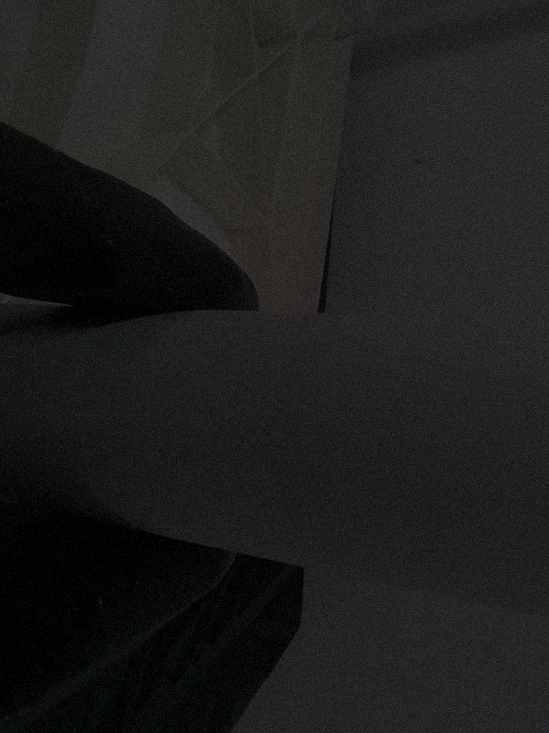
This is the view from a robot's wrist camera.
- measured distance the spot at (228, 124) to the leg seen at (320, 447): 0.327 m
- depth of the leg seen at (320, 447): 0.054 m
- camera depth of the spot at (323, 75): 0.478 m
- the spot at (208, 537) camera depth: 0.061 m
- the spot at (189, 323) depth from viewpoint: 0.062 m
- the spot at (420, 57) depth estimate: 0.541 m
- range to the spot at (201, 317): 0.063 m
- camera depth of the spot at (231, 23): 0.320 m
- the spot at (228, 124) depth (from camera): 0.325 m
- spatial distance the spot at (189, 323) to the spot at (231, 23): 0.346 m
